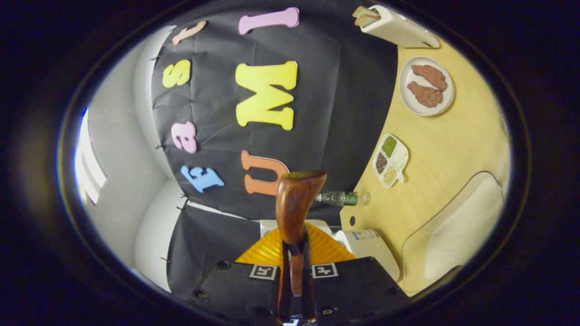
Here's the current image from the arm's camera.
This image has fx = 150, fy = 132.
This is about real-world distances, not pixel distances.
The spot at pixel (337,169) and the spot at pixel (194,175): distance?

~1000 mm.

Tell me the distance from the viewpoint to the spot at pixel (390,91).

~428 mm.

What depth would a depth sensor at the camera report for the spot at pixel (350,262)?

~60 mm.

